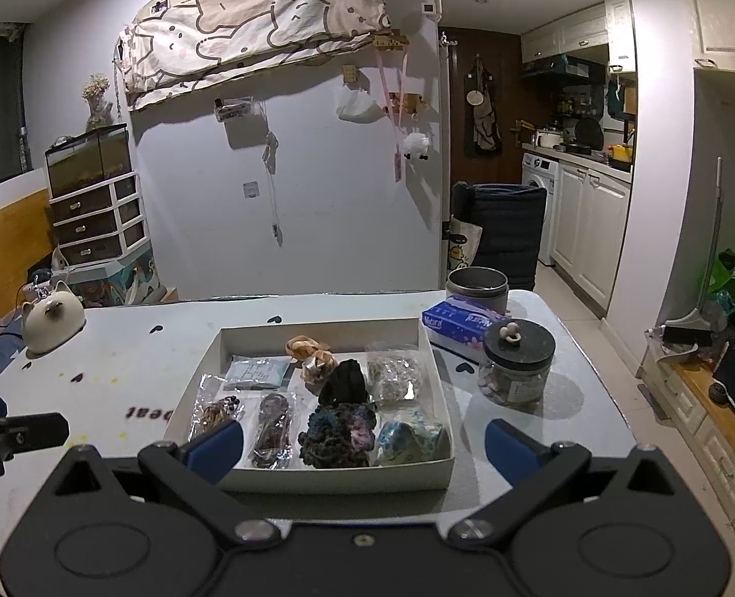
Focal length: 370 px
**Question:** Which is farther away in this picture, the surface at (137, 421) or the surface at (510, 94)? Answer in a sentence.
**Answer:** Of the two, the surface at (137, 421) and the surface at (510, 94), the farther is the surface at (510, 94).

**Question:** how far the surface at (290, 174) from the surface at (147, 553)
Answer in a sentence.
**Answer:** The surface at (290, 174) and the surface at (147, 553) sit about 1.32 metres from each other.

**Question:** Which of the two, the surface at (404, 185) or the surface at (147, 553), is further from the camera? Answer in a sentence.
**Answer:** Of the surface at (404, 185) and the surface at (147, 553), the one farther from the camera is the surface at (404, 185).

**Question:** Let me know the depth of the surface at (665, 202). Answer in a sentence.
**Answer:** From where the picture was taken, the surface at (665, 202) is about 1.24 metres away.

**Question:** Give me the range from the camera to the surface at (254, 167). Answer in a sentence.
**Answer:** In camera coordinates, the surface at (254, 167) has a depth of 1.23 metres.

